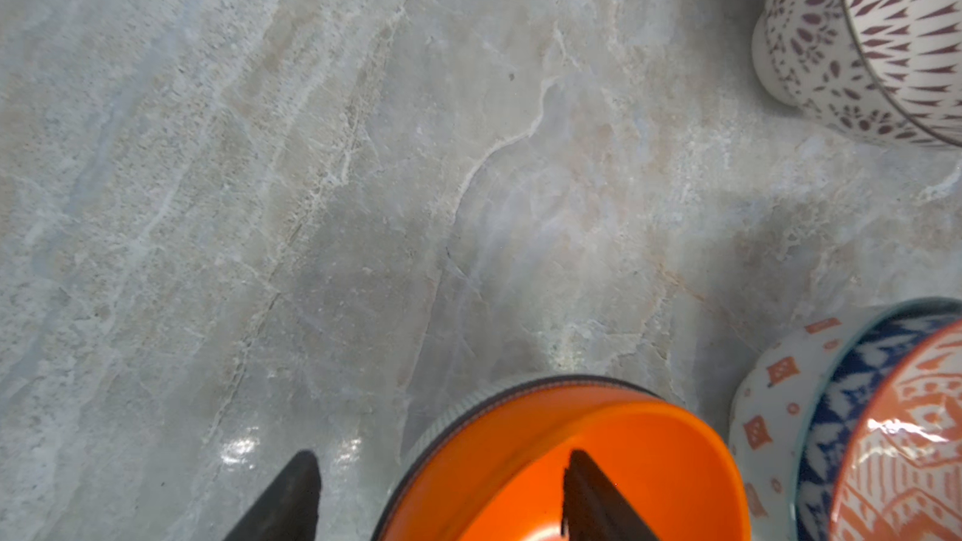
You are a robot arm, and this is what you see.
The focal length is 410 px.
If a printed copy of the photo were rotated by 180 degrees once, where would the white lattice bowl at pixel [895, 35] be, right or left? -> left
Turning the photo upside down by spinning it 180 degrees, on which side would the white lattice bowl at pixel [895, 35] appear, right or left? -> left
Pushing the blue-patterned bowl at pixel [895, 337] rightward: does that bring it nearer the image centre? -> no
